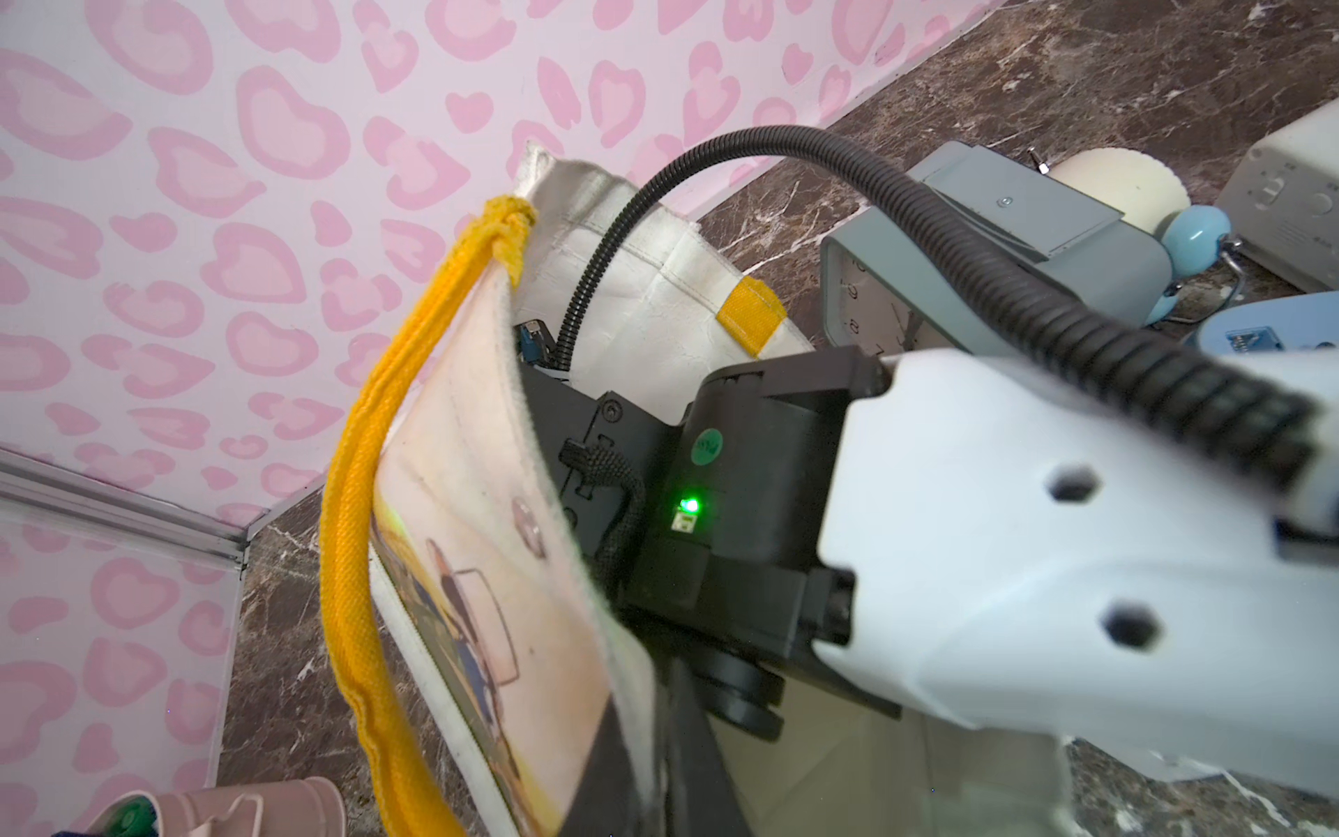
How wide do my fingers need to spread to hold the yellow strap near x=750, y=315? [cm] Reply in plain English.
To grasp the yellow strap near x=750, y=315, the gripper must open about 2.4 centimeters.
distance camera the yellow strap near x=750, y=315
[cm] Reply in plain English.
The distance from the camera to the yellow strap near x=750, y=315 is 19.7 centimeters.
